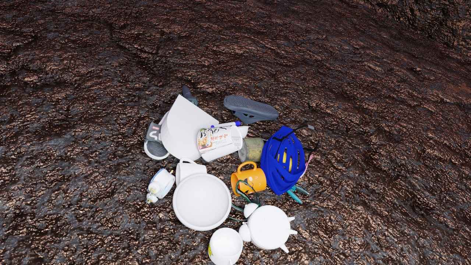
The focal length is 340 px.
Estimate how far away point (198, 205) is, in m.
1.001
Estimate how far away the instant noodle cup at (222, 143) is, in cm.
116.1
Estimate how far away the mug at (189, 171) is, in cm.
111.5
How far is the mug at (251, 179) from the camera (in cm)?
112.4
